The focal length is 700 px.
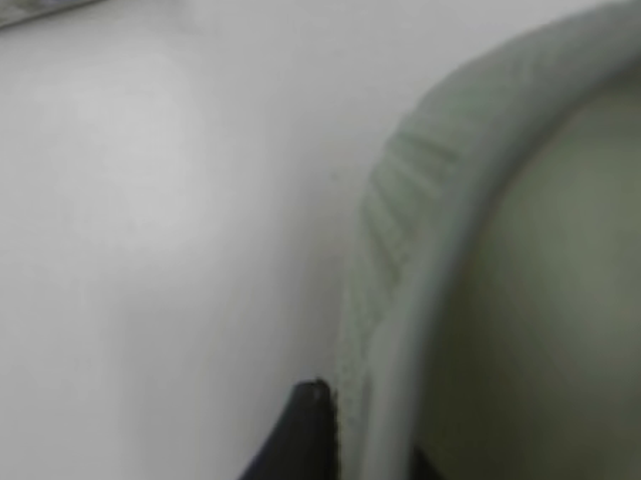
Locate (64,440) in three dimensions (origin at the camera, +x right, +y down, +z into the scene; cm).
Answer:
(-8.0, 6.3, 21.9)

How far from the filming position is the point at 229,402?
22.4 centimetres

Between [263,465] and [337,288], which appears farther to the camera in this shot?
[337,288]

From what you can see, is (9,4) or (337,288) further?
(337,288)

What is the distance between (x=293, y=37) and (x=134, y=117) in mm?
53

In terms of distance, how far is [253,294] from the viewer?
0.22 meters

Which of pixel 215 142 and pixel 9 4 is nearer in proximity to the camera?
pixel 9 4

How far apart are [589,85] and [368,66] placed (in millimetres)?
64

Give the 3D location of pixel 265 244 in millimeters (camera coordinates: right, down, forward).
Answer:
(-17, 2, 218)

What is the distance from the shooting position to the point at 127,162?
0.21 metres

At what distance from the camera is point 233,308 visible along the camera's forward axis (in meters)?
0.22

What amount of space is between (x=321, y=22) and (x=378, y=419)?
0.14m

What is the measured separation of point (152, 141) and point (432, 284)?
93mm

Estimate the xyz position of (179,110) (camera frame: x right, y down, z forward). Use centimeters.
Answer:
(-4.2, -3.9, 20.9)

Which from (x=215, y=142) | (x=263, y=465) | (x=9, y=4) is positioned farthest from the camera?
(x=215, y=142)

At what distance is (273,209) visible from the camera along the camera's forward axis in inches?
8.53

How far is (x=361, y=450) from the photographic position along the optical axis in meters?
0.09

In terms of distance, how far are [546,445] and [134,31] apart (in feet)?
0.55

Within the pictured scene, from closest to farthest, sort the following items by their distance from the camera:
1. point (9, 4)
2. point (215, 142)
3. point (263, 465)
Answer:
point (263, 465), point (9, 4), point (215, 142)

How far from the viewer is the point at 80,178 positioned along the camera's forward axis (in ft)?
0.68

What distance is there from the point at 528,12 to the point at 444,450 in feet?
0.44

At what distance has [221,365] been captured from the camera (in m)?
0.22

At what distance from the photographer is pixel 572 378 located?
19.8 cm
